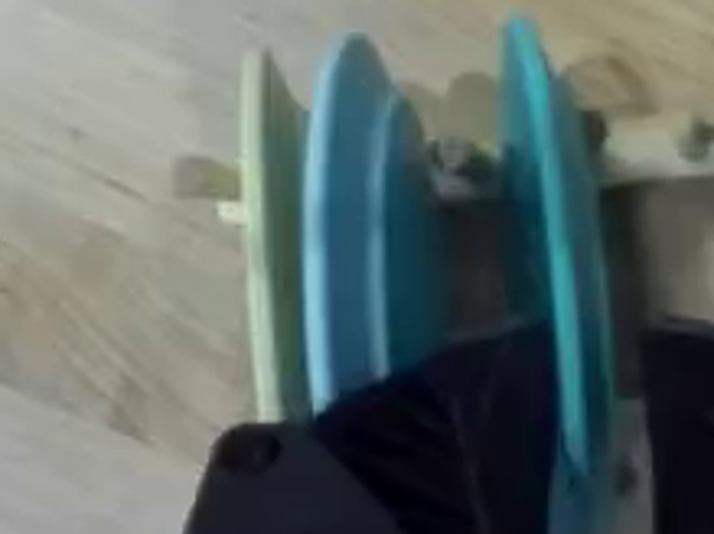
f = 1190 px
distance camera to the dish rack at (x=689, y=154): 10.7 in.
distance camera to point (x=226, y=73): 12.1 in.
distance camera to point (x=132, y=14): 12.3 in.
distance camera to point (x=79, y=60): 12.4 in.
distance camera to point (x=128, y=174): 12.3 in.
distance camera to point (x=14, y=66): 12.5 in.
